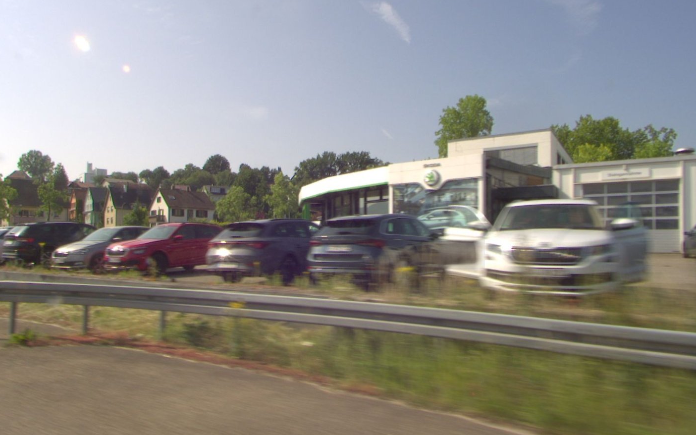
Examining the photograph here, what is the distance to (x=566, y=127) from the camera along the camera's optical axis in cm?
7769

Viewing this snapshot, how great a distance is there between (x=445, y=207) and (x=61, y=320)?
61.9 ft

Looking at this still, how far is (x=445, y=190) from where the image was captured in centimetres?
2446

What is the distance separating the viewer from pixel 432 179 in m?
24.6

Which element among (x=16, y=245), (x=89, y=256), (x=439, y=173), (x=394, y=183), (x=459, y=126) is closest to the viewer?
(x=89, y=256)

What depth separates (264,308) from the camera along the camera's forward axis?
246 inches

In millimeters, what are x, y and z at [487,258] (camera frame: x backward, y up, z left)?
(-7407, -590, -2036)

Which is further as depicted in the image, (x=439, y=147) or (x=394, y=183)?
(x=439, y=147)

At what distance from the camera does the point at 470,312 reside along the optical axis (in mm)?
5655

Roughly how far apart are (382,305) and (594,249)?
303 centimetres

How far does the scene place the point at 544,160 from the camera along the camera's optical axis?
146 feet

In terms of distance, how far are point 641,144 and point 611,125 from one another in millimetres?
6455

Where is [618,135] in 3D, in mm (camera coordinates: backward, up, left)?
(-78609, 11866, -40679)

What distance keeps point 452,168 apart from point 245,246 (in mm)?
16291

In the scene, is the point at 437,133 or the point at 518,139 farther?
the point at 437,133

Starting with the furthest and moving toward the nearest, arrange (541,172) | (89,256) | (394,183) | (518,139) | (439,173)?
1. (518,139)
2. (541,172)
3. (394,183)
4. (439,173)
5. (89,256)

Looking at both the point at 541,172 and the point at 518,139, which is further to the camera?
the point at 518,139

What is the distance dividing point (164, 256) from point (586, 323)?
11058mm

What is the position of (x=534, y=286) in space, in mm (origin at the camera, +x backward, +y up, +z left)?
(-5315, -702, -1935)

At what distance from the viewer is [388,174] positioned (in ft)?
87.8

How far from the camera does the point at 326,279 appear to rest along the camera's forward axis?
7670 millimetres

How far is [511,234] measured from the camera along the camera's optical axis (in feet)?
25.1

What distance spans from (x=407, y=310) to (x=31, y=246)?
50.0 feet
